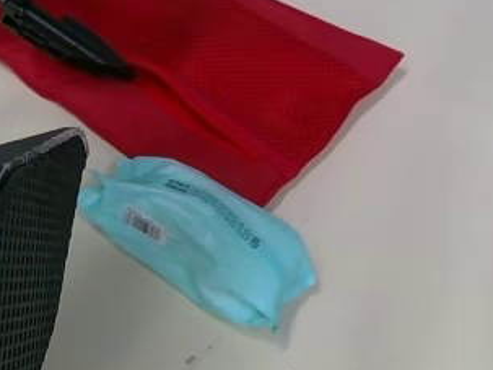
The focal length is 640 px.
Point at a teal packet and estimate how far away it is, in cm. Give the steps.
Pixel: (236, 259)
Endpoints: (97, 179), (298, 297)
Size in the image = √((298 - 97)² + (297 - 179)²) = 233 px
Actual size ≈ 9.9 cm
Depth = focal length × actual size / size in the image = 640 × 9.9 / 233 = 27.2 cm
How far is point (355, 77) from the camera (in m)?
0.377
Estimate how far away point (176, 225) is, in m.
0.263
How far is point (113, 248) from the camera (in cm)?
27.1
